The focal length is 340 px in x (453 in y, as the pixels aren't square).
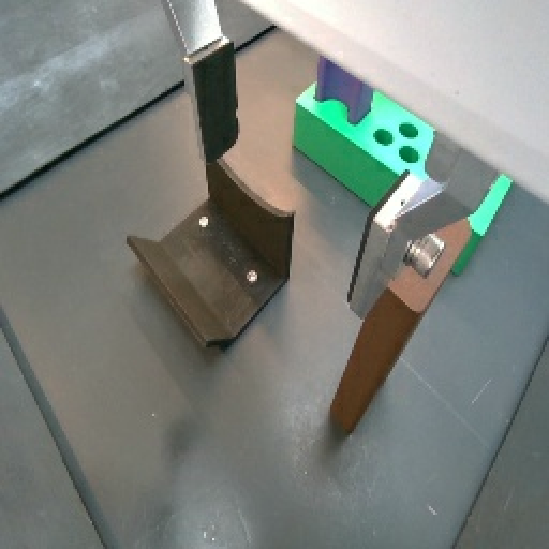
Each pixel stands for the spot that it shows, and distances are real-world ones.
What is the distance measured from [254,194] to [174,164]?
0.506 ft

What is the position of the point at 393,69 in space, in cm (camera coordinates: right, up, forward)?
(2.8, 3.4, 7.4)

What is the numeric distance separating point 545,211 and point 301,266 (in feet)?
0.990

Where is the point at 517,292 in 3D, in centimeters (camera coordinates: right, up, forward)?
(25.9, -1.4, 34.4)

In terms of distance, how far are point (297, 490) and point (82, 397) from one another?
7.56 inches

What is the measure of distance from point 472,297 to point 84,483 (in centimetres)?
37.8

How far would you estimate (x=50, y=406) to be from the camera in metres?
0.285

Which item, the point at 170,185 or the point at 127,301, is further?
the point at 170,185

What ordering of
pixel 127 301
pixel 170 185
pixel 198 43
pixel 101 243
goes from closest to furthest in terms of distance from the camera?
pixel 198 43 < pixel 127 301 < pixel 101 243 < pixel 170 185

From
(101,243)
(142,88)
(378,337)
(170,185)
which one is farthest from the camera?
(142,88)

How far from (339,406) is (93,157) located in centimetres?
37.4

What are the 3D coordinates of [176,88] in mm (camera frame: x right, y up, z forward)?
(-134, 205, 490)

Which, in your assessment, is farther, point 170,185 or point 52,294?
point 170,185

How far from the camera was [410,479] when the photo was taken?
0.265m

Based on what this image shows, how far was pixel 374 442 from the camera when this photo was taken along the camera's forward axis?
0.277m

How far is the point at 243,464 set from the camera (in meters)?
0.268

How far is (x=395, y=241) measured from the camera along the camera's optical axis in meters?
0.110

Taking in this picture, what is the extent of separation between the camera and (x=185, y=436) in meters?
0.276

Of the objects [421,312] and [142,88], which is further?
[142,88]

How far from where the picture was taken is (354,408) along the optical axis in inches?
9.71

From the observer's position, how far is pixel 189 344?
31.3cm

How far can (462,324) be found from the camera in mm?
326

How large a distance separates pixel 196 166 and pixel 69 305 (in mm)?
187
